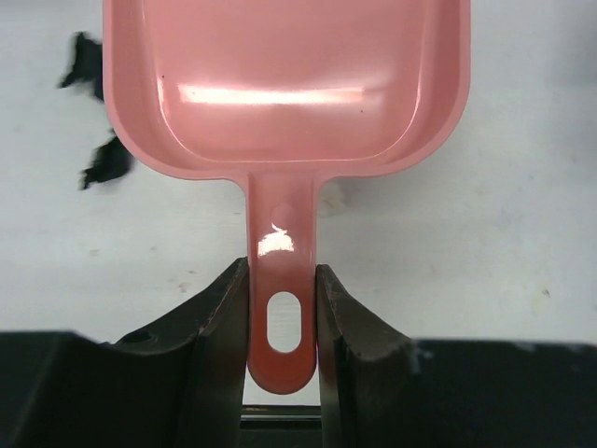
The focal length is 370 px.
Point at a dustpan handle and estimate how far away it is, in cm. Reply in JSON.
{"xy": [281, 200], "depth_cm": 12.5}
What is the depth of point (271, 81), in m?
0.15
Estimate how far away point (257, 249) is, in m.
0.13
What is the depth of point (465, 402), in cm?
3.0
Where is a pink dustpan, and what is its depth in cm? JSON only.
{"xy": [278, 98], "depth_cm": 15.2}
